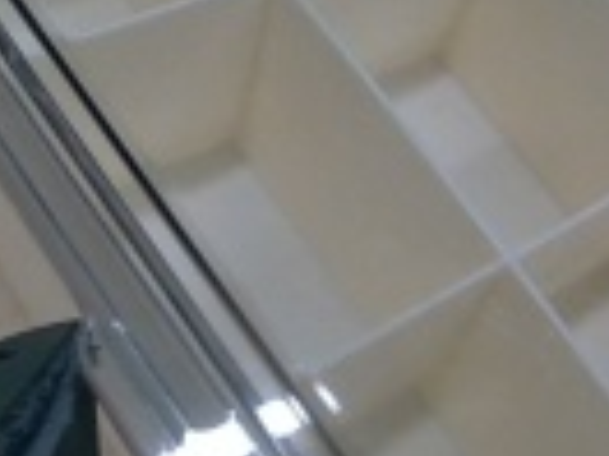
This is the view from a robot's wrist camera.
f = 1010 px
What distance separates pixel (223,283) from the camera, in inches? 3.9 in.
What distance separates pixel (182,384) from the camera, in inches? 3.8 in.
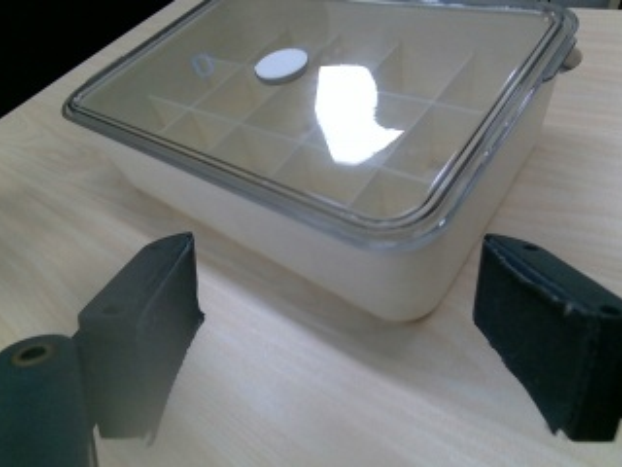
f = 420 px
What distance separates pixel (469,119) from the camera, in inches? 10.1 in.
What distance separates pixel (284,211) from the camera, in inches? 7.3 in.
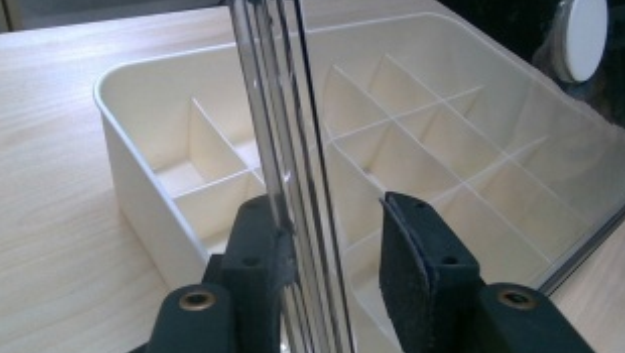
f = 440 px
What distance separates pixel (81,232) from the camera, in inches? 9.0 in.
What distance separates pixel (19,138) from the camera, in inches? 10.2 in.
